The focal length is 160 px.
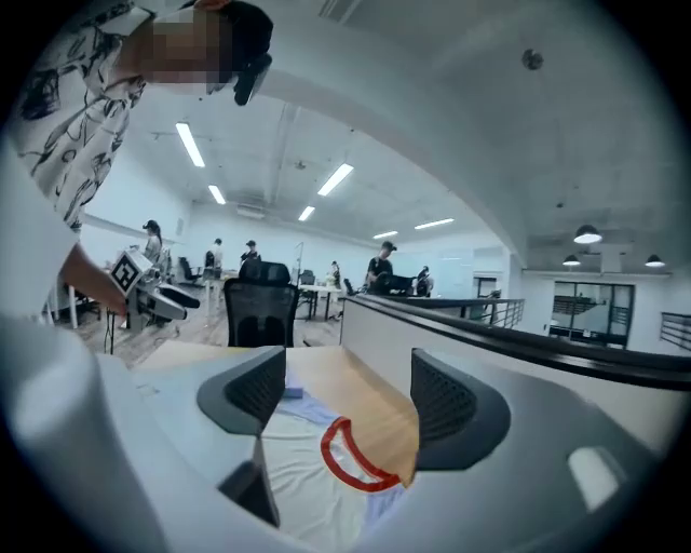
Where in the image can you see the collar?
[351,459]

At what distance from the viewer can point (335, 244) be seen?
20.641 feet

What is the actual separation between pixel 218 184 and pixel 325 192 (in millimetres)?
3693

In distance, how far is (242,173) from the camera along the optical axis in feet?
11.798

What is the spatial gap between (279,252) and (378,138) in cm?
520.6

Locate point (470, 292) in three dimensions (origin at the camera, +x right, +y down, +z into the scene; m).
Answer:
(3.569, 0.626, 3.964)

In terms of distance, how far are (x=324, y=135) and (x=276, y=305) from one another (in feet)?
10.301

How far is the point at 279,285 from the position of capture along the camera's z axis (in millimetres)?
1146

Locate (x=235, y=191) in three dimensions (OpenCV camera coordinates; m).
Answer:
(-3.607, -2.604, 4.526)

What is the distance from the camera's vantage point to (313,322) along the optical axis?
11.538 ft

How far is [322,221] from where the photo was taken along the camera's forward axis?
607.2cm

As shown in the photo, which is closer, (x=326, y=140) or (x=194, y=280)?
(x=326, y=140)

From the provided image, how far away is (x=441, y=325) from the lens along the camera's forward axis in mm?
403

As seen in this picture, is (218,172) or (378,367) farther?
(218,172)

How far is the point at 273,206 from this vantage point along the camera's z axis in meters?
5.514

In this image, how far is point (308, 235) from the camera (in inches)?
235.17

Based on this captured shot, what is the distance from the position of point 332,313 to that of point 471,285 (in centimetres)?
403.0

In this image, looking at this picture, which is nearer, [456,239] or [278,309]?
[278,309]
